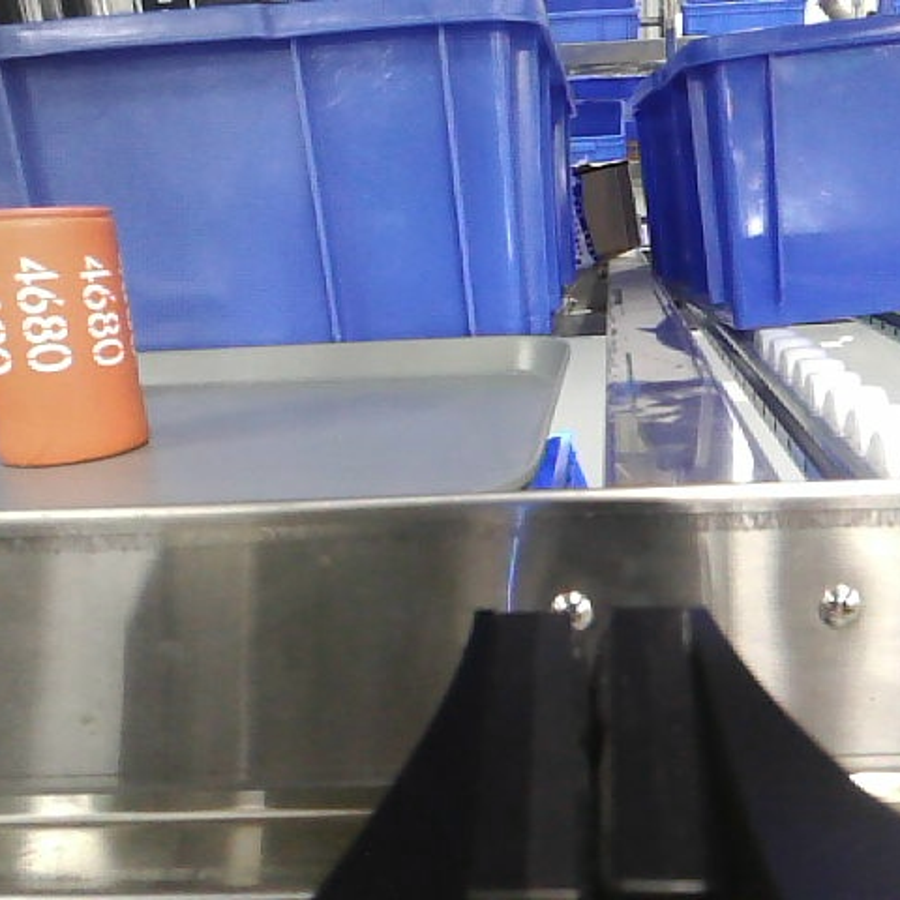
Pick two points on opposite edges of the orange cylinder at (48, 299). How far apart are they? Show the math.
Real span ≈ 8.1 cm
Endpoints: (34, 208), (74, 461)
Span in pixels = √((74 - 34)² + (461 - 208)²) = 256 px
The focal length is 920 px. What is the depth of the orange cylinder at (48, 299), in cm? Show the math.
Distance from the camera = focal length · real span / span in pixels = 920 · 8.1 / 256 = 29.1 cm
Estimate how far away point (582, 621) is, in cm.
19.3
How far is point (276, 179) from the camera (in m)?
0.45
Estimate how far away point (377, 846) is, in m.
0.07
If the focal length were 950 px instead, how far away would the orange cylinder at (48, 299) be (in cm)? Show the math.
Distance from the camera = focal length · real span / span in pixels = 950 · 8.1 / 256 = 30.1 cm
